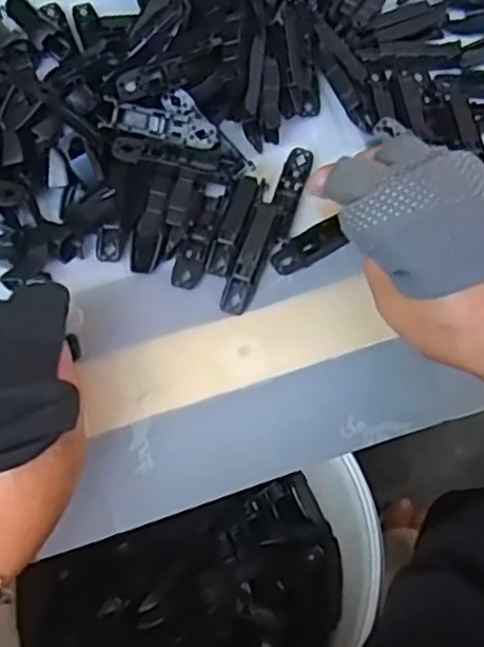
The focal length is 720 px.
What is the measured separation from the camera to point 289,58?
417mm

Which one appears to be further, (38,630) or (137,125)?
(38,630)

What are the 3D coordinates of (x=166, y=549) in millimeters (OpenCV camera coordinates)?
(-62, 185, 606)

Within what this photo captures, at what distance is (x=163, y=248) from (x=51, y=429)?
0.420 feet

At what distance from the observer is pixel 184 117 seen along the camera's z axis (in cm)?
39.8

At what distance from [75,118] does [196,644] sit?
0.400 meters

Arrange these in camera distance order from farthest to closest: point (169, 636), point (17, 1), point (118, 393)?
point (169, 636)
point (17, 1)
point (118, 393)

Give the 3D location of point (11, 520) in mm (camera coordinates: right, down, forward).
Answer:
(-86, 73, 276)

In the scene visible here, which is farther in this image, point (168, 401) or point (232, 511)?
point (232, 511)

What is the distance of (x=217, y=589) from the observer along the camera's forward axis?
1.929ft

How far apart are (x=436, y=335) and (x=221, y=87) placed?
19.5 cm

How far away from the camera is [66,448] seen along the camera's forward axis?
299 mm

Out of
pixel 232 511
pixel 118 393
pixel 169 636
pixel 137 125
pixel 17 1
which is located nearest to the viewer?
pixel 118 393

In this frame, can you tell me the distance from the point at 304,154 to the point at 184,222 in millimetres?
85

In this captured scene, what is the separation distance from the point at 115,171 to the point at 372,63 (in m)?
0.174

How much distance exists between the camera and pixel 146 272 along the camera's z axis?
0.381m

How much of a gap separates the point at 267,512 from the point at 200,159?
36.0 centimetres

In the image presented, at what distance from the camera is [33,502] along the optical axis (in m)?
0.281

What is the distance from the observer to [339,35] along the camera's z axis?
1.445 ft

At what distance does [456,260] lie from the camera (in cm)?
29.5

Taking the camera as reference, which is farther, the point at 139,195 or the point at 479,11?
the point at 479,11

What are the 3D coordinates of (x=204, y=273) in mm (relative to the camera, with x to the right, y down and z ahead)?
(-20, -26, 381)

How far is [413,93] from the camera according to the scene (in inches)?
16.49
